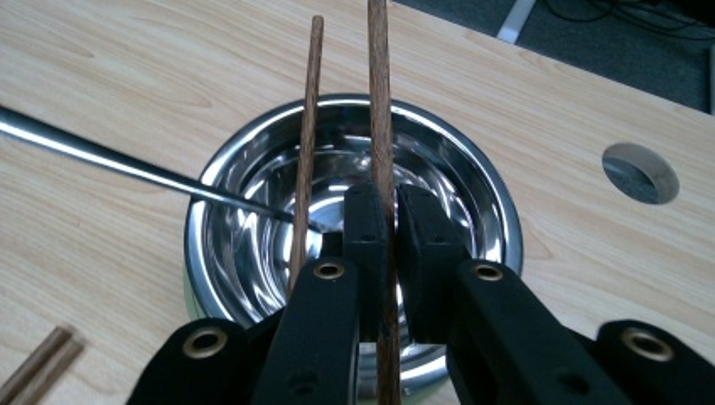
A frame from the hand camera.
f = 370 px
Say whether the spot at (594, 255) is located less than 10 cm from the camera that shot this. Answer yes or no.
No
How far back from the lens is the spot at (651, 279)? [cm] Answer in a sentence.
That's 20.5 cm.
Order the spot at (166, 41) and the spot at (584, 388) by distance to the camera: which is closest? Answer in a sentence.
That would be the spot at (584, 388).
Tell me the distance from the viewpoint to the spot at (275, 66). [cm] Tell me briefly.
Roughly 26.8 cm from the viewpoint.
What's the camera depth reading for the spot at (75, 189)? [cm] Tell me briefly.
Somewhere near 20.6 cm.
What distance separates the spot at (424, 21) from the spot at (166, 41)? [cm] Tell me briefly.
~20.6 cm
camera to the spot at (424, 21) distance pls
[cm] Tell me briefly.
30.9 cm.
Between the spot at (594, 255) and the spot at (275, 66), what's the distance? [cm] Tell me briefly.
Around 24.2 cm, point to point.
